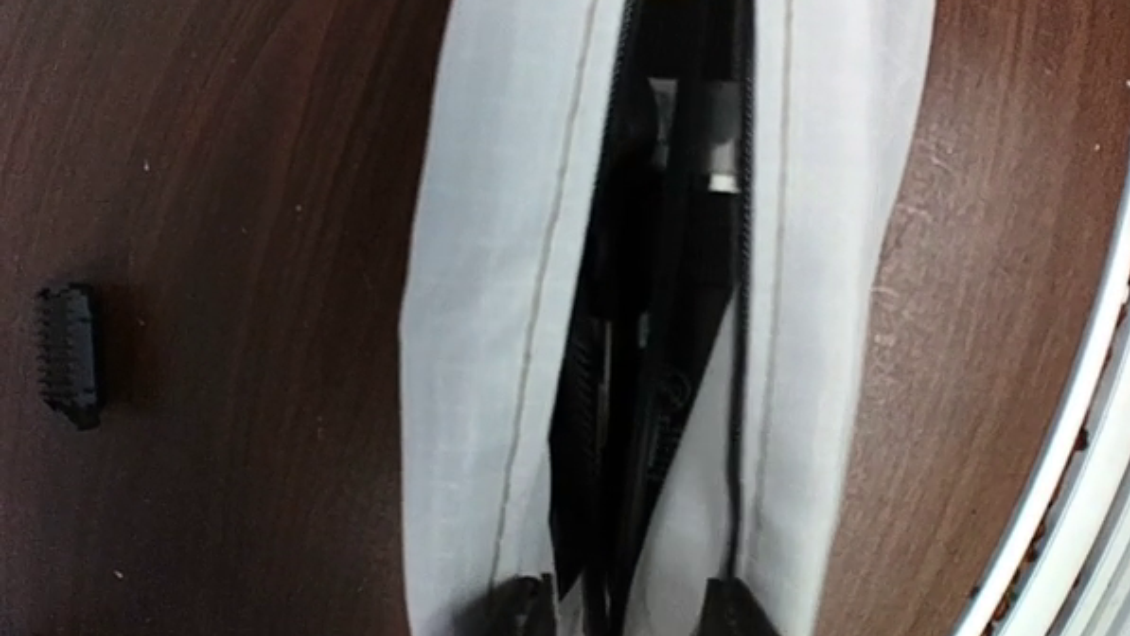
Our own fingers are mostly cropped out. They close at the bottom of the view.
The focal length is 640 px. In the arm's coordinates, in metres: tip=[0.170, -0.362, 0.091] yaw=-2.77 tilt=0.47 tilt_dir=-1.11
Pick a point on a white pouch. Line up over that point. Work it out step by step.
White pouch: pixel (493, 279)
Where the gripper would land: (631, 588)
Gap right in the picture ~ -0.016 m
Gap up in the picture ~ 0.051 m
Picture right, in the arm's axes = (cos(yaw), sin(yaw)) = (cos(-2.77), sin(-2.77)) = (-0.932, -0.363)
Picture up, in the arm's axes = (-sin(yaw), cos(yaw)) = (0.363, -0.932)
Move = gap right * picture right + gap up * picture up = -0.016 * (-0.932, -0.363) + 0.051 * (0.363, -0.932) = (0.033, -0.042) m
Goal = tip + move = (0.170, -0.362) + (0.033, -0.042) = (0.203, -0.404) m
Length of the move = sqrt(0.033**2 + (-0.042)**2) = 0.053 m
Lined up before the move (within 0.02 m)? 0.053 >= 0.02, so no
